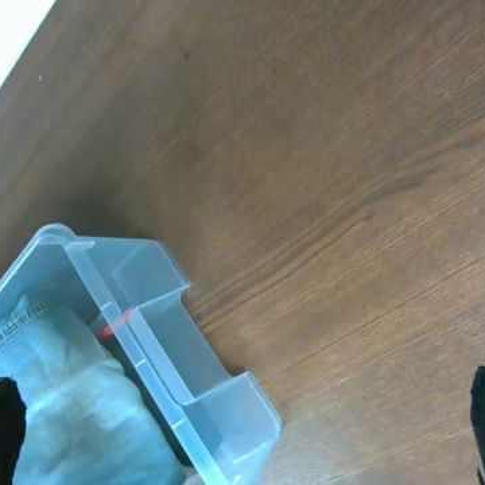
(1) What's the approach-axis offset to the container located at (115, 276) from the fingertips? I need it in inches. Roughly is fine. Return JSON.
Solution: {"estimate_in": 10}
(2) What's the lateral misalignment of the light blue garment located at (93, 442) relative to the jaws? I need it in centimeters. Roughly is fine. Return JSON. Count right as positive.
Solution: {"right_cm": -13}
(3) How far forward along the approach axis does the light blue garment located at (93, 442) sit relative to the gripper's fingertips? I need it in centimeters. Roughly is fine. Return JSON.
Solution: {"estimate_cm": 23}
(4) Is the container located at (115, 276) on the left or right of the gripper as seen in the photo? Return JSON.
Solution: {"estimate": "left"}
